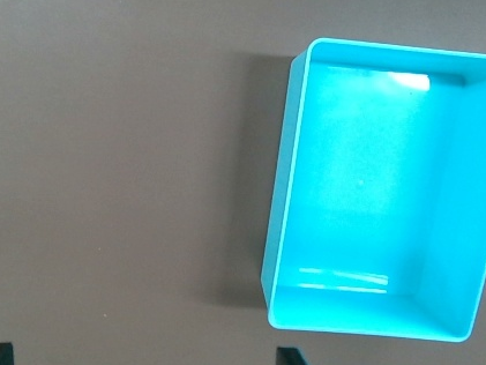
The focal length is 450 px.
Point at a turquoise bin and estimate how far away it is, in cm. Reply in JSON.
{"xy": [402, 136], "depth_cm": 56.1}
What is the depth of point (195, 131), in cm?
56.3
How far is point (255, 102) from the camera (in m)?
0.556
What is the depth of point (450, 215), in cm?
55.0
